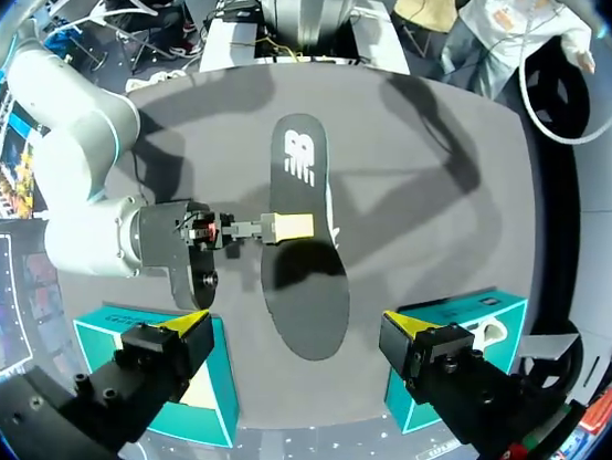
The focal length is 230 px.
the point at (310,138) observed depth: 22.9 centimeters.
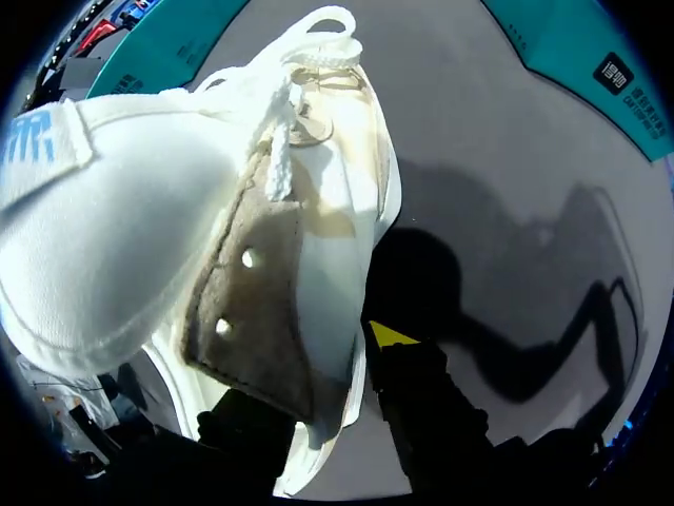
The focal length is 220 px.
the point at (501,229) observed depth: 12.1 centimeters.
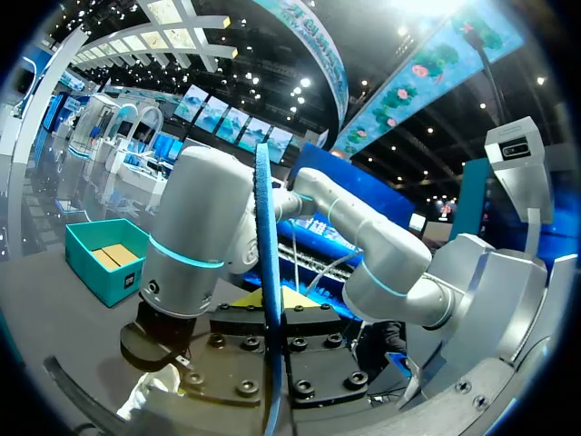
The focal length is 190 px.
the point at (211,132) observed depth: 618.6 centimeters.
